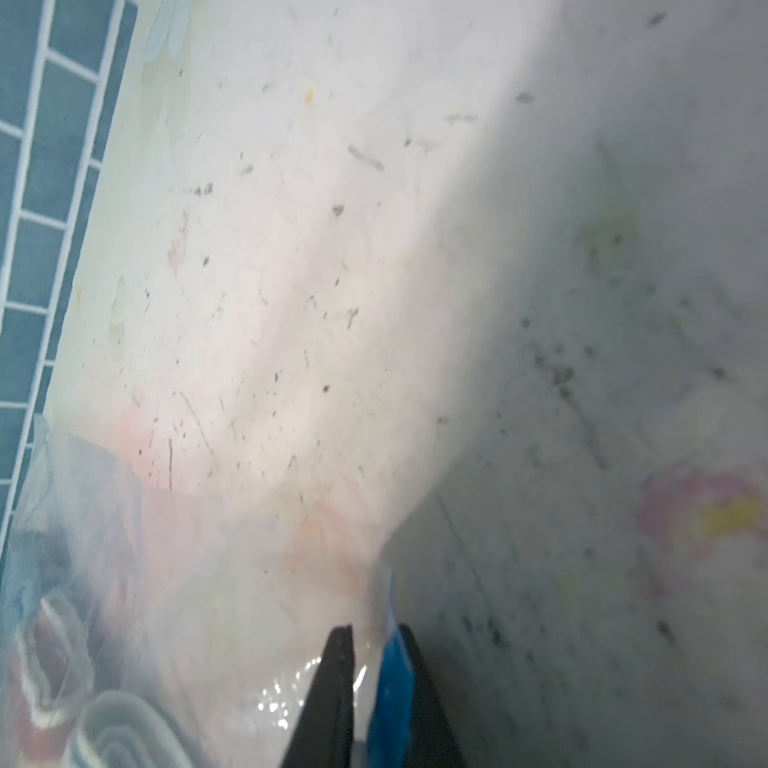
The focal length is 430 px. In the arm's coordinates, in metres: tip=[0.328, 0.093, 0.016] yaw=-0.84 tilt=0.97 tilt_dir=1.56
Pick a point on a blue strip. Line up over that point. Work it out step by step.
Blue strip: at (395, 671)
Where the gripper would land: (391, 634)
Error right in the picture: about 0.016 m
Error up in the picture: about 0.002 m
Picture right, in the arm's axes = (cos(yaw), sin(yaw)) = (cos(-0.84), sin(-0.84)) = (0.667, -0.745)
Picture up, in the arm's axes = (-sin(yaw), cos(yaw)) = (0.745, 0.667)
Move = error right * picture right + error up * picture up = 0.016 * (0.667, -0.745) + 0.002 * (0.745, 0.667) = (0.012, -0.011) m
Goal = tip + move = (0.328, 0.093) + (0.012, -0.011) = (0.340, 0.082) m
Length of the move = sqrt(0.012^2 + (-0.011)^2) = 0.016 m
Lined up before the move (within 0.02 m)? 0.016 < 0.02, so yes
